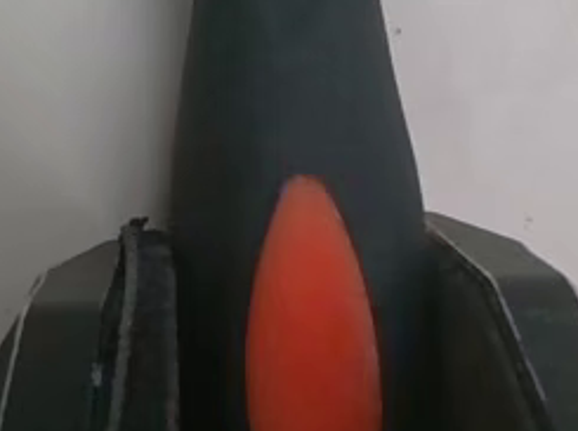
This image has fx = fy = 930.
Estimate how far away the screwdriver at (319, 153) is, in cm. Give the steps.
Physical span ≈ 2.1 cm
Edge pixels: (174, 161), (412, 149)
Span in the image = √((412 - 174)² + (161 - 149)²) = 238 px
Distance = focal length · physical span / span in the image = 930 · 2.1 / 238 = 8.2 cm
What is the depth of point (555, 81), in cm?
10.6
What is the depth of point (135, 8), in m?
0.102
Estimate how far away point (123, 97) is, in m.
0.101
